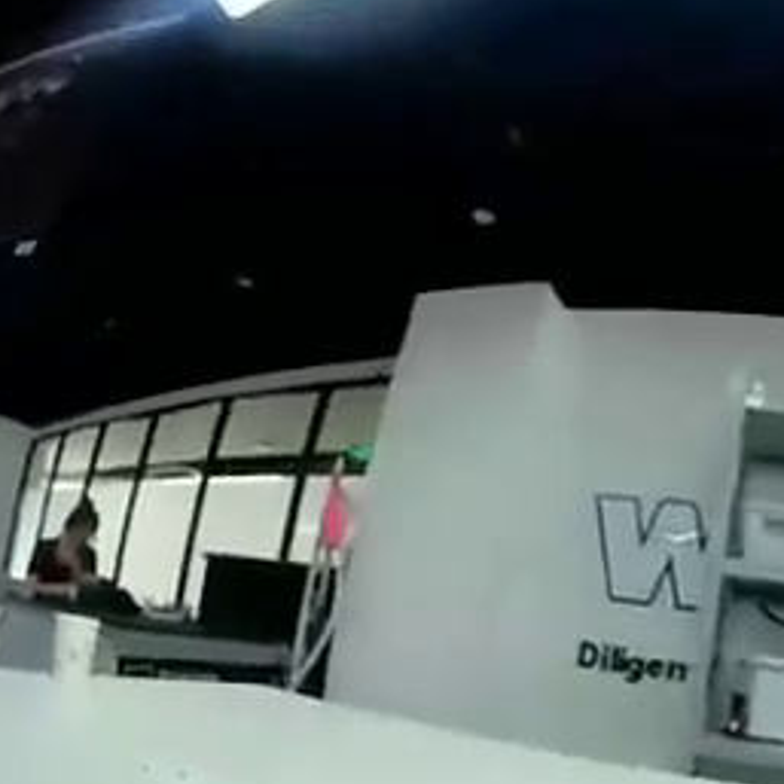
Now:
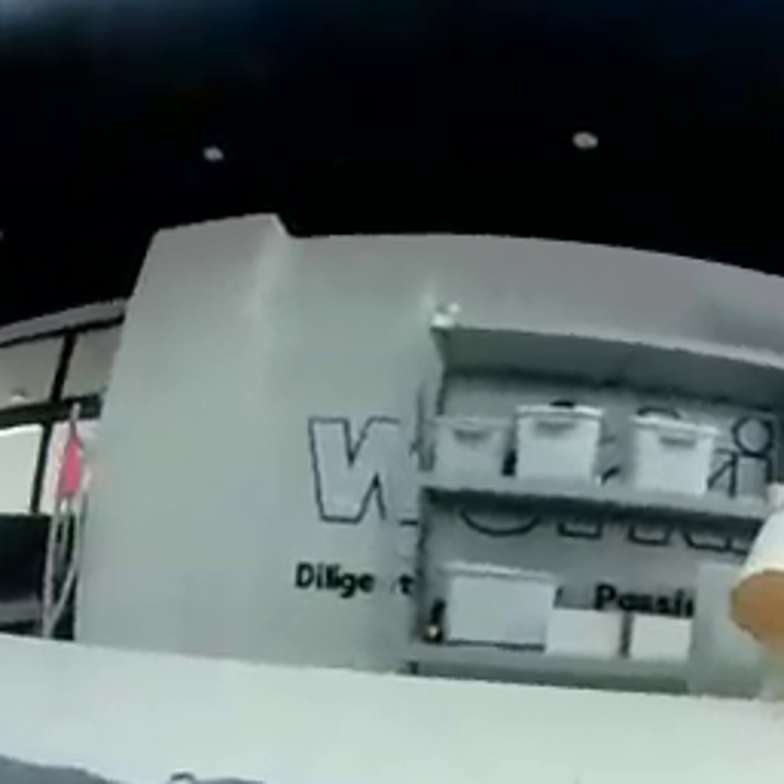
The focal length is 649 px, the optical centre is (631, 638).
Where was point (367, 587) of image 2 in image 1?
[656, 672]
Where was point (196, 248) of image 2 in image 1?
[466, 313]
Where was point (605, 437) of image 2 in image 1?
out of view
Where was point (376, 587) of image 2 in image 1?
[666, 673]
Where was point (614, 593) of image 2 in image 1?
out of view
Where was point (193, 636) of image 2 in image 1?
[461, 704]
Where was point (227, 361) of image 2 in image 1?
[507, 429]
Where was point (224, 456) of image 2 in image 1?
[505, 525]
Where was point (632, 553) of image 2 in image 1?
out of view
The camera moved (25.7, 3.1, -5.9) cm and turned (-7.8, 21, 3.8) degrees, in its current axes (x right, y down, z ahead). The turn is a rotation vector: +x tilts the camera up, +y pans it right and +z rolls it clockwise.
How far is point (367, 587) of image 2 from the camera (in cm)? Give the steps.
In image 1: (656, 672)
Lens distortion: too large to triangulate
Depth by eye ≈ 255.8 cm
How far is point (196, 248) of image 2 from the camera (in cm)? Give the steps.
In image 1: (466, 313)
Lens distortion: too large to triangulate
Depth by eye ≈ 215.4 cm
